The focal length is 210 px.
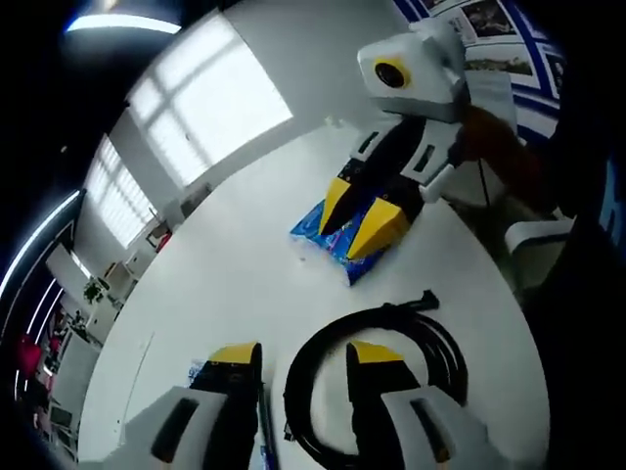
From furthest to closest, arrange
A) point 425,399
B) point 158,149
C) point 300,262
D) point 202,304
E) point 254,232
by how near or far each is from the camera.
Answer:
point 158,149 > point 254,232 > point 202,304 > point 300,262 > point 425,399

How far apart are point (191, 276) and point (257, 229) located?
19.8 cm

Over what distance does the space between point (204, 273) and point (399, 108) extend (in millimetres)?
435

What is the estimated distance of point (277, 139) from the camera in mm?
1915

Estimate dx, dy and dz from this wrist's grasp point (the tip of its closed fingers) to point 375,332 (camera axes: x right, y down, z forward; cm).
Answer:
(5.7, 1.9, 3.2)

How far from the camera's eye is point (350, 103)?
160.7 cm

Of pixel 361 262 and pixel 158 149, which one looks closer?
pixel 361 262

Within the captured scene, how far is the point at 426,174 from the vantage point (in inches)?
4.50

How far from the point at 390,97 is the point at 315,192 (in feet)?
1.036

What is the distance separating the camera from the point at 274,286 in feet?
0.862

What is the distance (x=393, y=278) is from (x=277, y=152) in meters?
1.325

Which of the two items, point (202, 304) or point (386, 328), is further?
point (202, 304)

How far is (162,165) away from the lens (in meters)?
2.119

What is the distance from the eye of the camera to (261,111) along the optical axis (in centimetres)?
173.4

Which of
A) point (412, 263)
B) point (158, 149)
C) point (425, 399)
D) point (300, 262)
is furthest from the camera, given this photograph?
point (158, 149)

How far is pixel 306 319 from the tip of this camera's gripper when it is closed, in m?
0.079

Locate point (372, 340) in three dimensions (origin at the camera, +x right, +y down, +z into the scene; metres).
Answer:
(0.051, 0.075, 0.153)

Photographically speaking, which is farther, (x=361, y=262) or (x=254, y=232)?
(x=254, y=232)

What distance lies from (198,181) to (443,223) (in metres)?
2.705

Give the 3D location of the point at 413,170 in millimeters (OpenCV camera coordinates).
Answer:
(70, -52, 122)

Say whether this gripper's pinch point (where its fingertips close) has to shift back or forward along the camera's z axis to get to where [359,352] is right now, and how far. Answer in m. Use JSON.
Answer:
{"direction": "back", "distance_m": 0.031}

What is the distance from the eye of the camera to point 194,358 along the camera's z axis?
224 millimetres

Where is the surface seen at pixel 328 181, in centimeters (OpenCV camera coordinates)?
(4.1, -14.6, 44.4)

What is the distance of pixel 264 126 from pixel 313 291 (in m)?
2.117

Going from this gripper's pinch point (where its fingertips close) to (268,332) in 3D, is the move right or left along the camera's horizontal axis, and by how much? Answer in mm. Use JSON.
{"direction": "left", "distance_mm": 42}

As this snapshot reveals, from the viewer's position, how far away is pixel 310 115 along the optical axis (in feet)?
5.677

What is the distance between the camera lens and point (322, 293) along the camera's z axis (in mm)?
218
